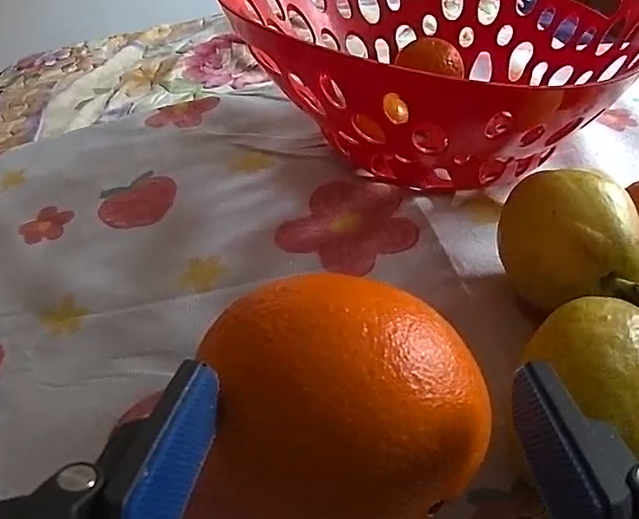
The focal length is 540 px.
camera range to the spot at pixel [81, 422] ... 19.3cm
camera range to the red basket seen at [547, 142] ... 23.0cm
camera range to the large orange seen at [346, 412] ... 11.6cm
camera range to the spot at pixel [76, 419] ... 19.5cm
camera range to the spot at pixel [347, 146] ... 26.3cm
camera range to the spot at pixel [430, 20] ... 35.6cm
